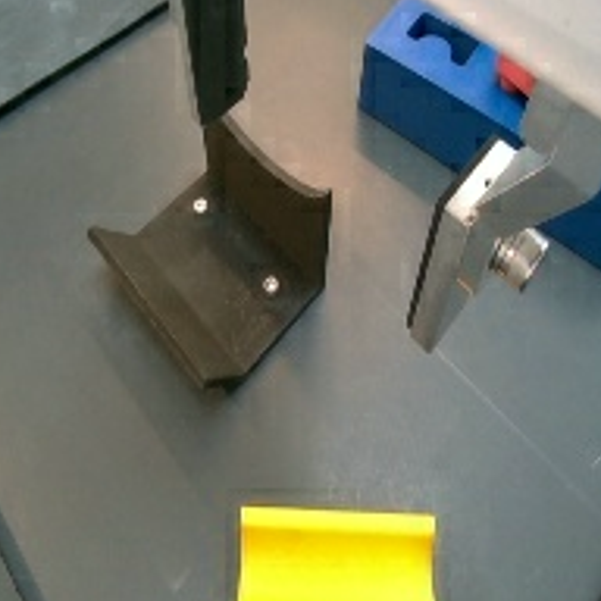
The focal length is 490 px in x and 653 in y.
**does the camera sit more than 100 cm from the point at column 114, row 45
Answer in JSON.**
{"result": false}

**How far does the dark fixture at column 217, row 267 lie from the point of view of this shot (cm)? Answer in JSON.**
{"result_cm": 34.2}

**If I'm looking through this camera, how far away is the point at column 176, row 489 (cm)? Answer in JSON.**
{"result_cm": 28.4}

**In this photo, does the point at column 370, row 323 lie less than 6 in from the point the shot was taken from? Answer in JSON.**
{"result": false}

